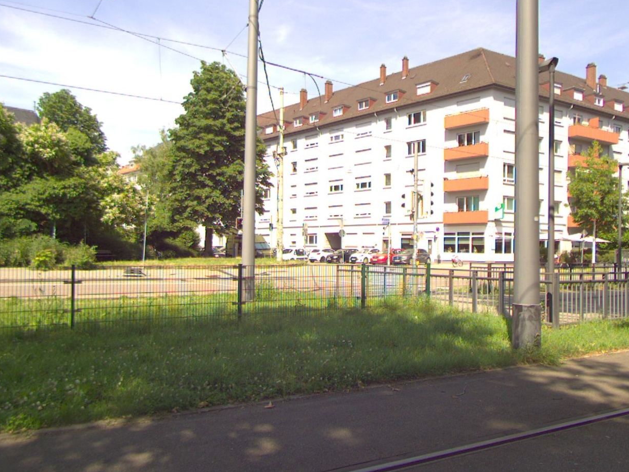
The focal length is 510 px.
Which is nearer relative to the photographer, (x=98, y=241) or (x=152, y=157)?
(x=98, y=241)

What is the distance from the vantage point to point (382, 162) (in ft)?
177

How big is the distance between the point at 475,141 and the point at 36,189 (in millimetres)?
34872

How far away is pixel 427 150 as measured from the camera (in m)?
50.0

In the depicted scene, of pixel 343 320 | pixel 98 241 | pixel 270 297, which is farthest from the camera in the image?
pixel 98 241

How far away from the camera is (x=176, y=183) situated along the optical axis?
4191 centimetres

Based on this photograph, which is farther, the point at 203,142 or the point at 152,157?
the point at 152,157

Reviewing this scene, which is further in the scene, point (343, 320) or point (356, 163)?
point (356, 163)

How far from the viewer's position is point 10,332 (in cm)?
728

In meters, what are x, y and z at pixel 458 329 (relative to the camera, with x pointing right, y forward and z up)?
(2.28, 8.07, -1.43)

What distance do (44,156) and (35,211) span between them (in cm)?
331

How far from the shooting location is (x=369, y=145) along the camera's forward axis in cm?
5532

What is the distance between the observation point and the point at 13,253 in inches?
1087

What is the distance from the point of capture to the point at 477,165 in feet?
151

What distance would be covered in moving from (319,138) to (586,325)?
54348mm

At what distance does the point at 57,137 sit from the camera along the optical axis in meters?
28.5

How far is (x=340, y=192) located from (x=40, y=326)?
52.1 metres

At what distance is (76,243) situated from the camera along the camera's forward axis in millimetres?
31564

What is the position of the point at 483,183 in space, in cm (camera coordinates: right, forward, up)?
(1503, 4537, 446)

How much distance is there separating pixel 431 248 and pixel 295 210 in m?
20.5

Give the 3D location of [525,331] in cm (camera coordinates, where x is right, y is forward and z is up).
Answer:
(271, 656, -118)

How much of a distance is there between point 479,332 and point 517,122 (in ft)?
9.94

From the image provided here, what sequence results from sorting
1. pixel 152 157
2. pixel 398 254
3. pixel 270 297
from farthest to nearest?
pixel 152 157 > pixel 398 254 > pixel 270 297
